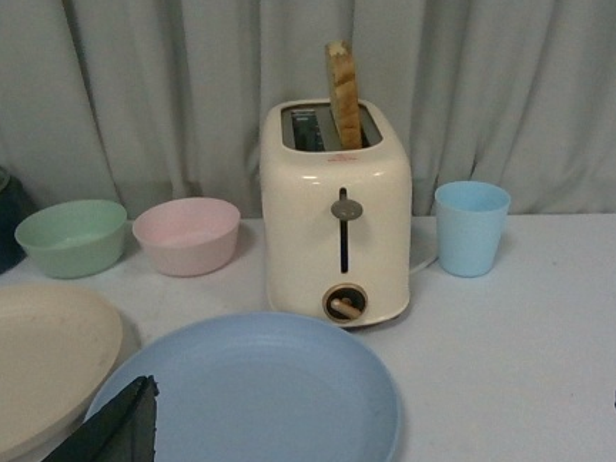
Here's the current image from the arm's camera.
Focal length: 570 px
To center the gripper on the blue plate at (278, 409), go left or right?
Left, I think.
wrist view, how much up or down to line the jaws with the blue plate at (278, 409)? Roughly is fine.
A correction of 255mm down.
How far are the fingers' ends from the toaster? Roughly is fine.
That's about 348mm.
